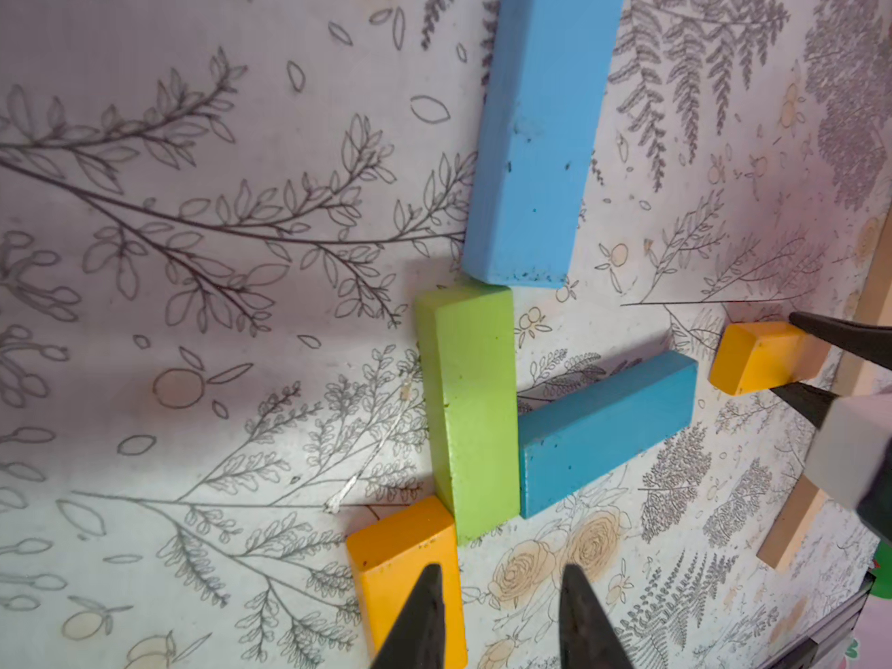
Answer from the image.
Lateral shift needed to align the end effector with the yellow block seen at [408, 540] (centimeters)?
left by 2.8 centimetres
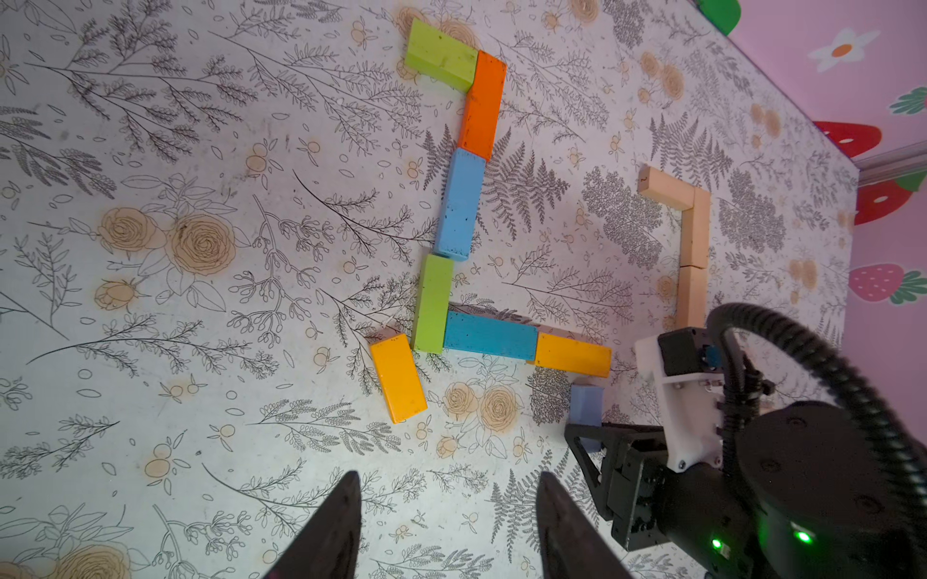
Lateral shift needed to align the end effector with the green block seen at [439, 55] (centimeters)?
left by 1.0 centimetres
